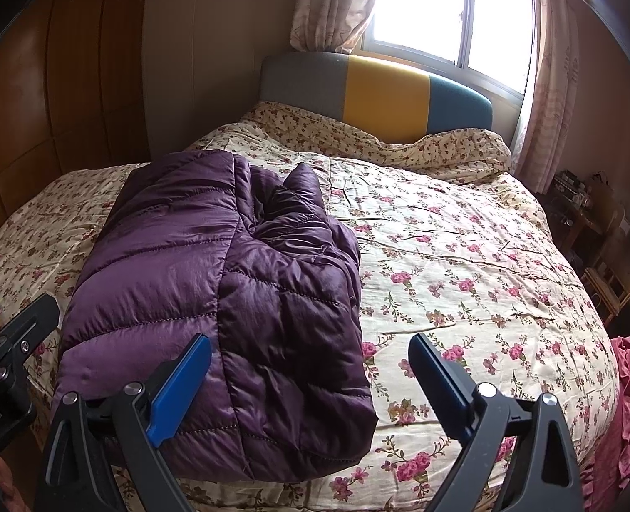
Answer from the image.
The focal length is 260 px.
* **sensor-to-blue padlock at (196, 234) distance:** no blue padlock in view
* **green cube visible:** nope
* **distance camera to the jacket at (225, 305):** 12.9 cm
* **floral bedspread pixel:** (475, 280)
